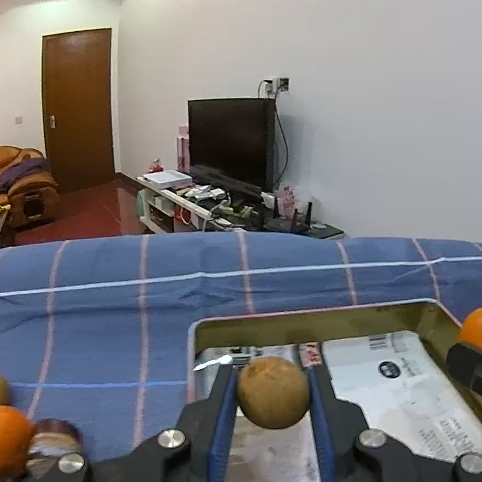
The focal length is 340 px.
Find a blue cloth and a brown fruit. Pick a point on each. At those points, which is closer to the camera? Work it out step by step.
Blue cloth: pixel (90, 312), depth ≈ 25.5 cm
Brown fruit: pixel (273, 392), depth ≈ 10.2 cm
Comparison: 10.2 < 25.5
Answer: brown fruit
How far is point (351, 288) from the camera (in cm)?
28.8
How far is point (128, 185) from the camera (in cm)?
366.4
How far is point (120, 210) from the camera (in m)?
2.946
